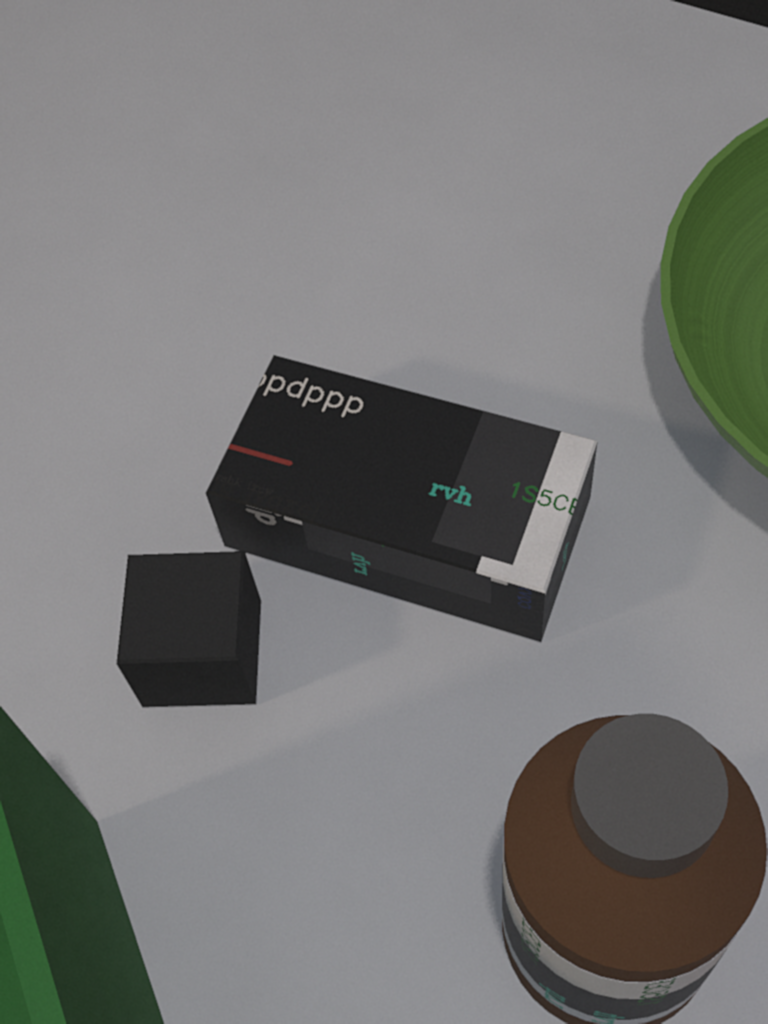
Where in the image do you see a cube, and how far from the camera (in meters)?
[190, 629], 0.385 meters

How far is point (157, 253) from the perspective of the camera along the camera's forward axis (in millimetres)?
501

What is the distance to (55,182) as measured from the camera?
52.2cm

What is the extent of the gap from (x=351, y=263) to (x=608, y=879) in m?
0.276

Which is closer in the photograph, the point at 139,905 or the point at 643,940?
the point at 643,940

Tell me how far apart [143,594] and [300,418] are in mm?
73

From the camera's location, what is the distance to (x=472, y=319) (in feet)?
1.562

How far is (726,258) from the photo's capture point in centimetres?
45.8

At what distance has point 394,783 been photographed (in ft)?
1.296

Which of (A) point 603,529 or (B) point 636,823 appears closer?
(B) point 636,823

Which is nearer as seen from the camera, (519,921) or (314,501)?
(519,921)

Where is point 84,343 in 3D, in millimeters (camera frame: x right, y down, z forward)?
(-106, -60, 482)

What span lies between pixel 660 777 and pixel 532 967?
8.8cm

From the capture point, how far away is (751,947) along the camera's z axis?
0.366m

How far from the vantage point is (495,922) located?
0.373m

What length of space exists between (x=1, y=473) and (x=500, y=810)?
20.1 cm

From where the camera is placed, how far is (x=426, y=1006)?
0.364 meters

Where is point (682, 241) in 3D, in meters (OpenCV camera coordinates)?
(0.096, -0.087, 0.440)
